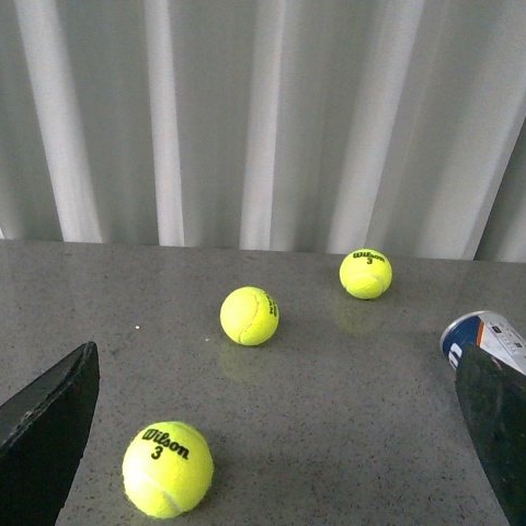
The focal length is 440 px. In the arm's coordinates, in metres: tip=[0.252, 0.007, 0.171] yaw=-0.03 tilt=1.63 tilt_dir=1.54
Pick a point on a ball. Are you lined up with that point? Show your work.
Ball: at (167, 468)
Where the gripper would land if lowered straight down: below the picture
Offset right in the picture ≈ -0.049 m
Offset up in the picture ≈ 0.134 m
Picture right, in the arm's axes = (cos(yaw), sin(yaw)) = (cos(-0.03), sin(-0.03)) = (1.000, -0.030)
Picture up, in the arm's axes = (-sin(yaw), cos(yaw)) = (0.030, 1.000)
Move = offset right × picture right + offset up × picture up = -0.049 × (1.000, -0.030) + 0.134 × (0.030, 1.000) = (-0.045, 0.135) m
Target = tip + move = (0.252, 0.007) + (-0.045, 0.135) = (0.207, 0.142) m
Distance to move = √((-0.045)² + 0.135²) = 0.142 m
Lined up (within 0.02 m)? 0.142 ≥ 0.02, so no
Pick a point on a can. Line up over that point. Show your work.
Can: at (498, 343)
Where the gripper would land if lowered straight down: below the picture
Offset right in the picture ≈ 0.236 m
Offset up in the picture ≈ 0.237 m
Picture right, in the arm's axes = (cos(yaw), sin(yaw)) = (cos(-0.03), sin(-0.03)) = (1.000, -0.030)
Picture up, in the arm's axes = (-sin(yaw), cos(yaw)) = (0.030, 1.000)
Move = offset right × picture right + offset up × picture up = 0.236 × (1.000, -0.030) + 0.237 × (0.030, 1.000) = (0.243, 0.230) m
Target = tip + move = (0.252, 0.007) + (0.243, 0.230) = (0.495, 0.237) m
Distance to move = √(0.243² + 0.230²) = 0.335 m
Lined up before moving (within 0.02 m)? 0.335 ≥ 0.02, so no
